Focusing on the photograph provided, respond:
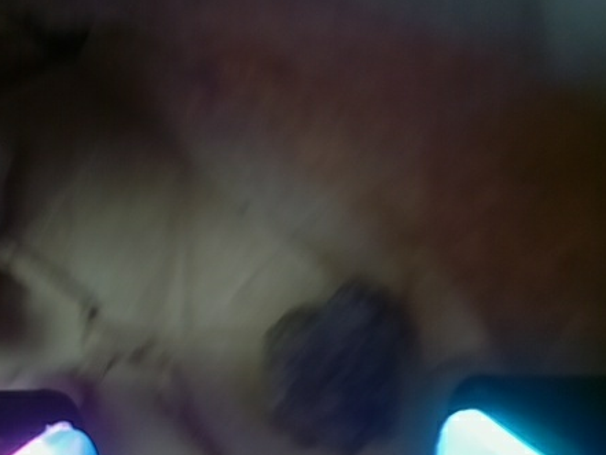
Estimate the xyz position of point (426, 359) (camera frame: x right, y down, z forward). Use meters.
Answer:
(0.033, 0.035, 0.122)

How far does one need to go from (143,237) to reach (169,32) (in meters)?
0.057

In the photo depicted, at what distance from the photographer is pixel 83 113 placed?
0.396ft

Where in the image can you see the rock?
[334, 364]

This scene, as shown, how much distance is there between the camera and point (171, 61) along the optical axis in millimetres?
125

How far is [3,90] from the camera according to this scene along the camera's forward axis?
0.377 feet

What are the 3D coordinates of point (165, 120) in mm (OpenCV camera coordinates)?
(-38, -30, 126)

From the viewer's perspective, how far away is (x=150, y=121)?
0.125m

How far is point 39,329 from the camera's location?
10.8cm

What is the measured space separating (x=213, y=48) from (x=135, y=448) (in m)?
0.108

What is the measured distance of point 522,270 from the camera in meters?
0.123

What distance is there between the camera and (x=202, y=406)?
11.3cm

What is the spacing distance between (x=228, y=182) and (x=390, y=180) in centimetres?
4.4

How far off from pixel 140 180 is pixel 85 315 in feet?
0.128

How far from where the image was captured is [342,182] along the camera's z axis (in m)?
0.127
